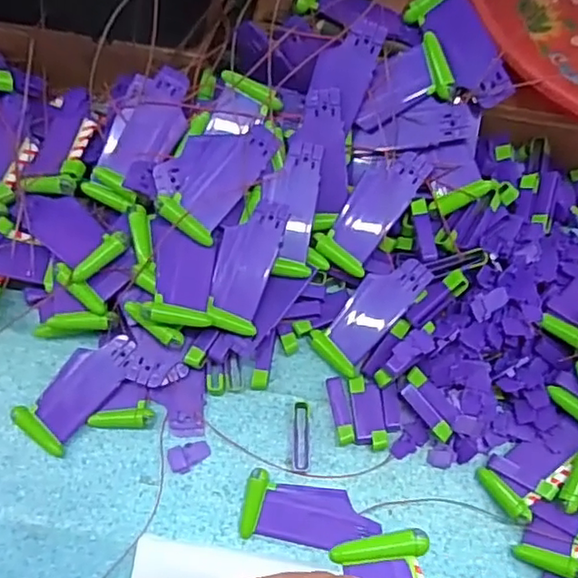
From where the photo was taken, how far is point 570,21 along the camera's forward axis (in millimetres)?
447

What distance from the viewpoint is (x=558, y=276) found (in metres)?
0.414

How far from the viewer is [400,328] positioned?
0.394 metres

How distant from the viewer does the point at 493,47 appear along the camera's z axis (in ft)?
1.311

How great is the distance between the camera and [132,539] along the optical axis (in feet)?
1.195

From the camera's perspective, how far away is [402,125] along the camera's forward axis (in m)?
0.416

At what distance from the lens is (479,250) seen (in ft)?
1.280

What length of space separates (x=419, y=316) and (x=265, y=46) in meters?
0.202

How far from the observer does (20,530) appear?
370mm

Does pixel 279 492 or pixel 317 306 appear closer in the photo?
pixel 279 492

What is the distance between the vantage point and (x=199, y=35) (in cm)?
43.8

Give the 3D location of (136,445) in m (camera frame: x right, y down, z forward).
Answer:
(-0.100, 0.107, 0.389)

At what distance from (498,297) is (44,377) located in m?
0.312

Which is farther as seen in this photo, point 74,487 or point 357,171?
point 357,171

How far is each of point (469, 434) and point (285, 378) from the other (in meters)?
0.129

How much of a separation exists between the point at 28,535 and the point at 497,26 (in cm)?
44.6

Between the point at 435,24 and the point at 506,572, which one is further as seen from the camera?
the point at 435,24

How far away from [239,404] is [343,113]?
0.207 metres

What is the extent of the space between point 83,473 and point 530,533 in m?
0.293

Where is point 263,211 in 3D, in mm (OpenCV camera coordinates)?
(-15, -47, 399)

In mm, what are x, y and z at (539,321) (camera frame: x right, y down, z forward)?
(168, 24, 389)
